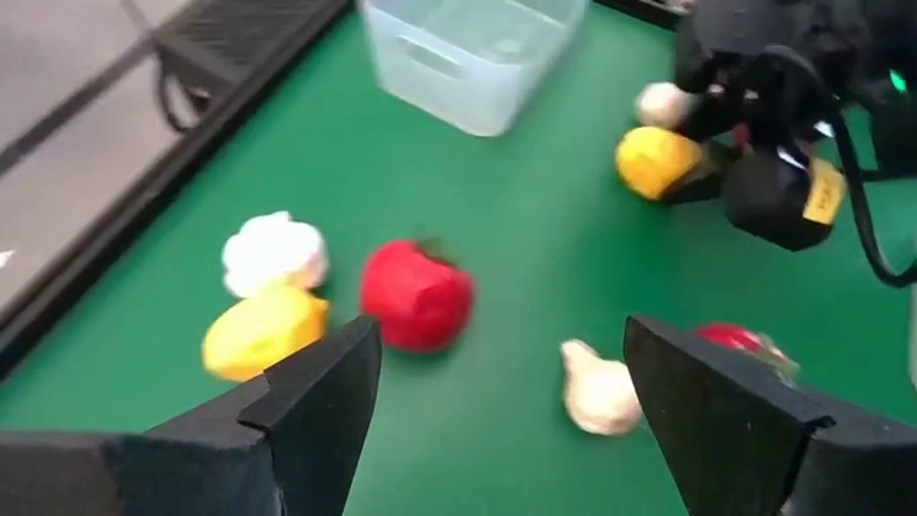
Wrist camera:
A curtain drawn sideways across the camera's view hides the red fruit located at (416, 288) sooner than the white garlic bulb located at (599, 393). Was it drawn from the left or right?
A. right
B. left
B
Asked which side of the red fruit located at (416, 288) the white garlic bulb is on, which answer would be a lie, right or left?
A. left
B. right
A
